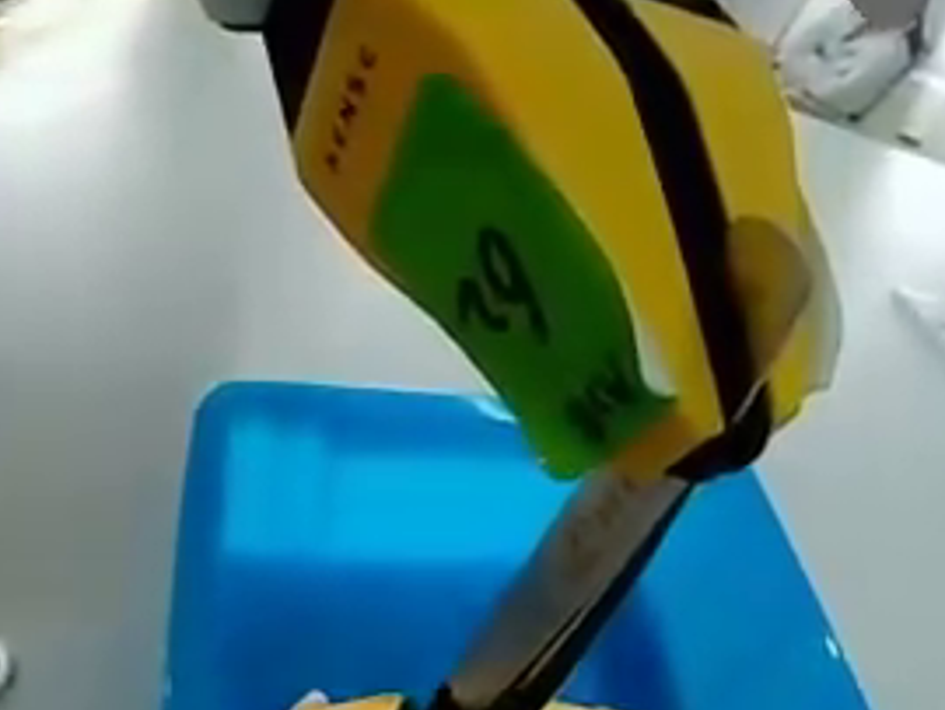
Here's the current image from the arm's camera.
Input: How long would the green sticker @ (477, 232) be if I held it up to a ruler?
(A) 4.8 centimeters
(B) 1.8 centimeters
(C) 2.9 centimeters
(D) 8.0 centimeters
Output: C
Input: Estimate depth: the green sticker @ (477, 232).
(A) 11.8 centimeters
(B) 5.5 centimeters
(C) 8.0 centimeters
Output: B
